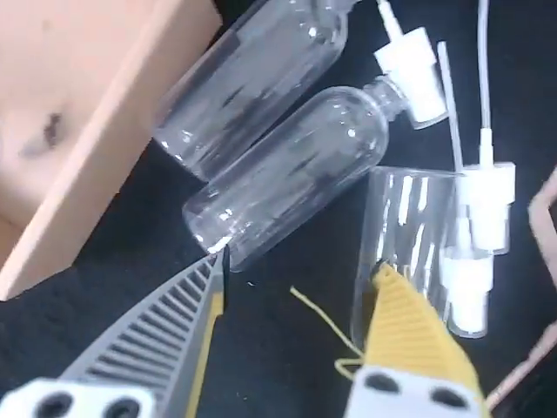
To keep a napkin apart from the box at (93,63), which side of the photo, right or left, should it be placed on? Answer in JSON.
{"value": "right"}
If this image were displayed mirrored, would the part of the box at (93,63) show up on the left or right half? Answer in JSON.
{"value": "right"}
